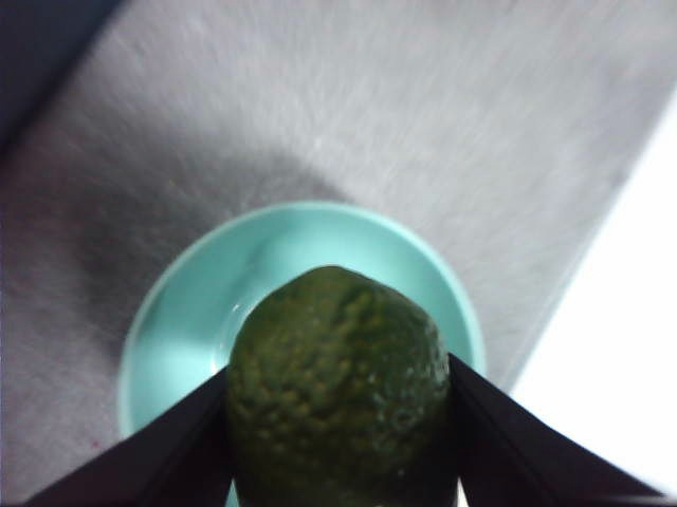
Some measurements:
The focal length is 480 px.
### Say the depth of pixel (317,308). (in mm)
100 millimeters

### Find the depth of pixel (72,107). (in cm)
19.6 centimeters

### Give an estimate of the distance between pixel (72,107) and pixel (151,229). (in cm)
5.8 centimeters

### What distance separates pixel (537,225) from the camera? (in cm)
24.9 centimeters

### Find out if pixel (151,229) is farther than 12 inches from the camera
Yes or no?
no

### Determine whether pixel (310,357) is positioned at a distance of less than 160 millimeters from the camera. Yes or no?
yes

